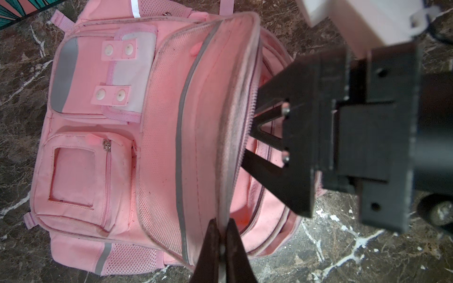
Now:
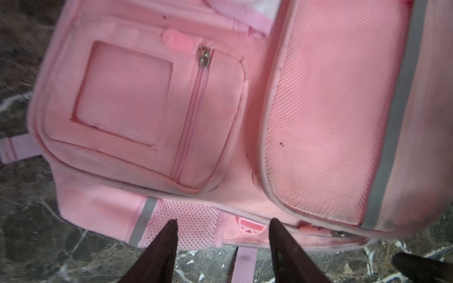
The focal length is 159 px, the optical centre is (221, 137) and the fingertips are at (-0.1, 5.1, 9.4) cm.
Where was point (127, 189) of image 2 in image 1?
[82, 238]
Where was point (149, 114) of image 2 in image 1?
[88, 186]
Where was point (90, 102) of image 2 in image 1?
[58, 186]
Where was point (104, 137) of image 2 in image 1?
[66, 206]
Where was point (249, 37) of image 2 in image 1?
[129, 127]
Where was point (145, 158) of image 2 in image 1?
[88, 216]
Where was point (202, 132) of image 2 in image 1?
[114, 192]
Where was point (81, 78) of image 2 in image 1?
[52, 172]
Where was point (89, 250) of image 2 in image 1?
[94, 281]
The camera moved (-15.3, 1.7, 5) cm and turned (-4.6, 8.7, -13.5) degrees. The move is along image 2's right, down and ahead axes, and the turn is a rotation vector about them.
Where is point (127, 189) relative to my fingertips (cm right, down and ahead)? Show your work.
Same point in image 1: (82, 238)
Lens distortion: small
Corrected for the turn = (82, 238) rotated by (4.6, -8.7, 13.5) degrees = (18, 195)
Shift in x = 18 − 127 = -109 px
Pixels from centre = 18 − 221 = -203 px
Depth = (focal length × move right − pixels from centre × move ahead) ÷ shift = (159 × (-15.3) − (-203) × 5) ÷ (-109) = (-2432.7 − (-1015)) ÷ (-109) = -1417.7 ÷ (-109) = 13.0 cm
Right of the camera ≈ -7.7 cm
Down from the camera ≈ 4.0 cm
Offset = (right, down, depth) − fingertips = (-7.7, 4.0, 13.0) − (-0.1, 5.1, 9.4) = (-7.6, -1.1, 3.6) cm
Would the fingertips close on that exact spot? no
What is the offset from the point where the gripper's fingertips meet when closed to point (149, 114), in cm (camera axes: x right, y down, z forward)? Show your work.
Same point in image 1: (88, 186)
Lens distortion: small
Corrected for the turn = (88, 186) rotated by (4.6, -8.7, 13.5) degrees = (35, 139)
Shift in x = 35 − 149 = -114 px
Pixels from centre = 35 − 221 = -186 px
Depth = (focal length × move right − pixels from centre × move ahead) ÷ shift = (159 × (-15.3) − (-186) × 5) ÷ (-114) = (-2432.7 − (-930)) ÷ (-114) = -1502.7 ÷ (-114) = 13.2 cm
Right of the camera = (x − centre x) × depth ÷ focal length = (149 − 221) × 13.2 ÷ 159 = -6.0 cm
Down from the camera = (y − centre y) × depth ÷ focal length = (114 − 137) × 13.2 ÷ 159 = -1.9 cm
Offset = (right, down, depth) − fingertips = (-6.0, -1.9, 13.2) − (-0.1, 5.1, 9.4) = (-5.9, -7.0, 3.8) cm
Would the fingertips close on that exact spot? no
